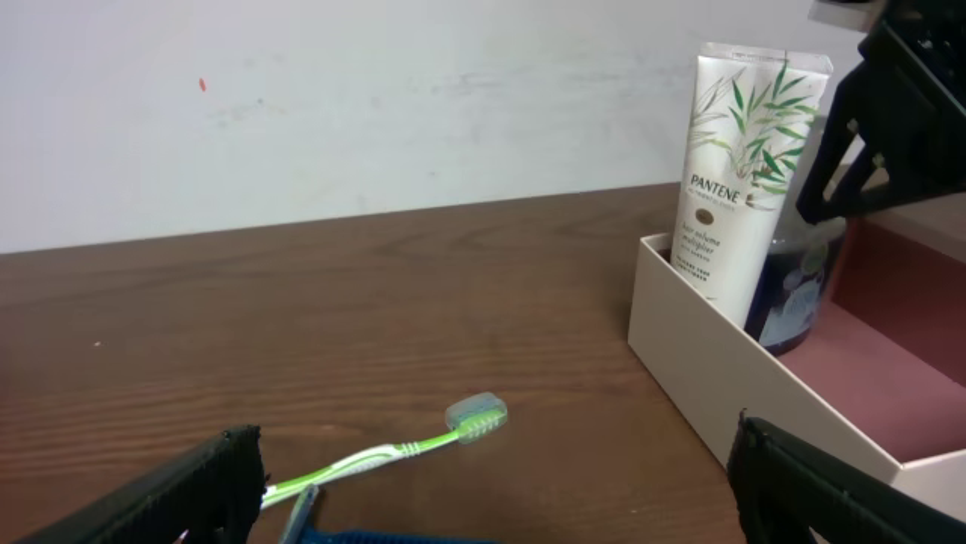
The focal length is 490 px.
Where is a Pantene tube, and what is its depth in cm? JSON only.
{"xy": [759, 85], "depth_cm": 23.9}
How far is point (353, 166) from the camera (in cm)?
58.3
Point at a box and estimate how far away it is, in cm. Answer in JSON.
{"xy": [853, 393], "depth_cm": 32.6}
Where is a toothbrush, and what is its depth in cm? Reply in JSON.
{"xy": [477, 414], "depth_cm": 31.8}
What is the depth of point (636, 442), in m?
0.30
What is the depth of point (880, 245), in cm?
34.9
